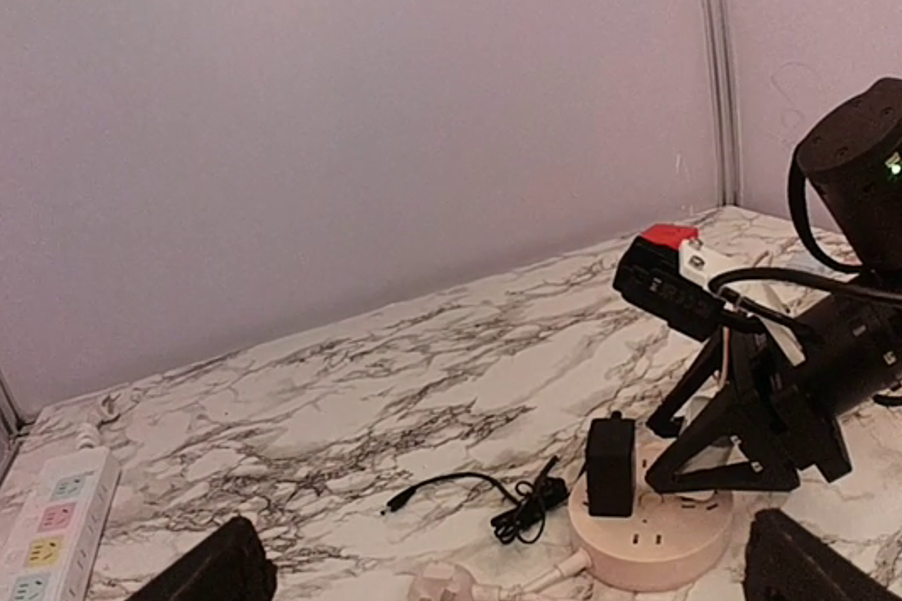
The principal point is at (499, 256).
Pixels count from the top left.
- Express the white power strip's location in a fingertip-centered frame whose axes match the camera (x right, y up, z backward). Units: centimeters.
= (-34.6, -15.9, -21.8)
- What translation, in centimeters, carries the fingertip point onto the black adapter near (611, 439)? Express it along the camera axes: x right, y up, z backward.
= (6.1, -4.8, -20.9)
